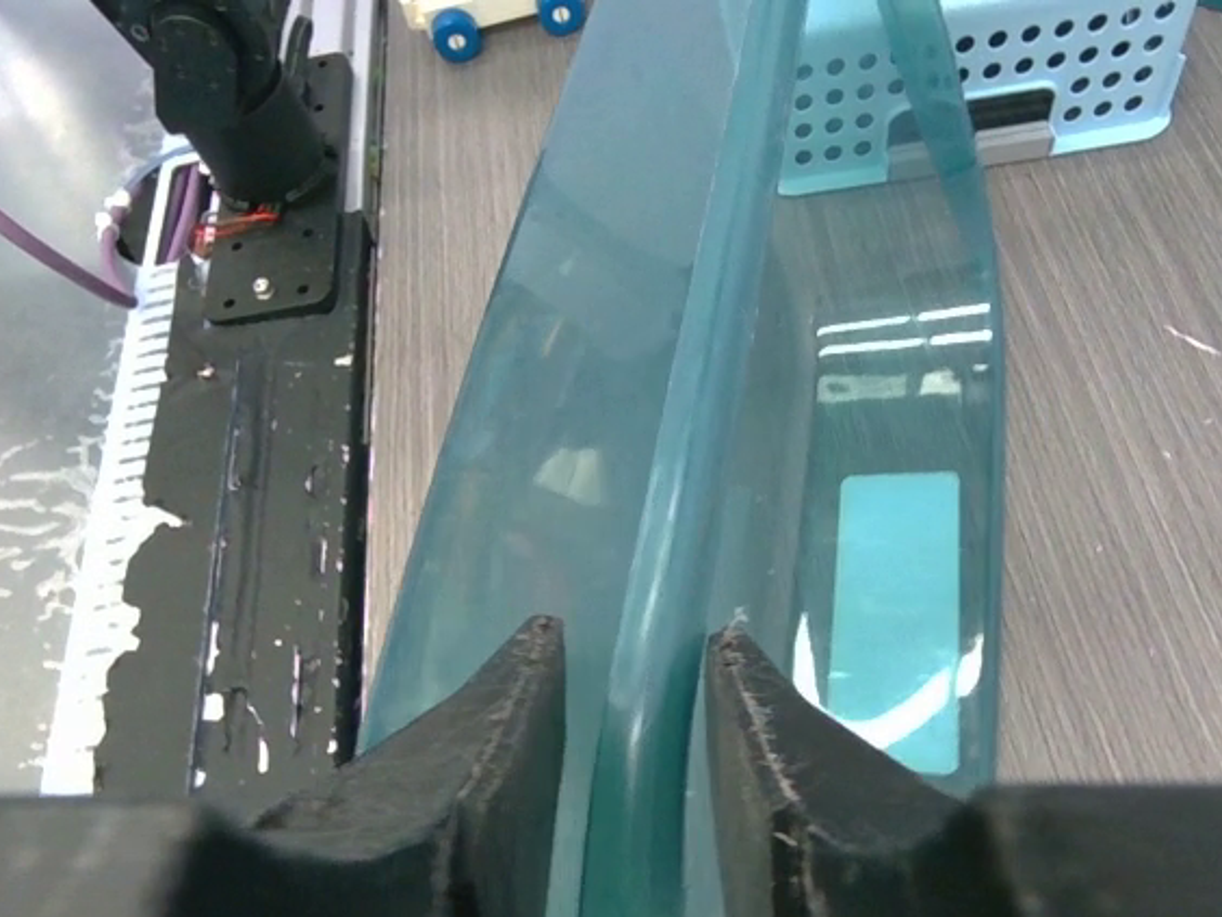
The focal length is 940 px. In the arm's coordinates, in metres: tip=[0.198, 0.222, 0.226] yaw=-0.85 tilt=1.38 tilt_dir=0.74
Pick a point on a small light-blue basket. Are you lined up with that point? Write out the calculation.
Small light-blue basket: at (1067, 63)
Where the gripper would land if lowered vertically: (632, 645)
Error right in the picture ~ 0.182 m
Error up in the picture ~ 0.342 m
Picture right, in the arm's axes = (cos(yaw), sin(yaw)) = (cos(-0.85), sin(-0.85)) = (0.660, -0.751)
Picture up, in the arm's axes = (-sin(yaw), cos(yaw)) = (0.751, 0.660)
Move = error right * picture right + error up * picture up = 0.182 * (0.660, -0.751) + 0.342 * (0.751, 0.660) = (0.377, 0.089) m
Target = tip + move = (0.198, 0.222) + (0.377, 0.089) = (0.575, 0.311) m
Distance to move = sqrt(0.377**2 + 0.089**2) = 0.387 m
Lined up (within 0.02 m)? 0.387 >= 0.02, so no
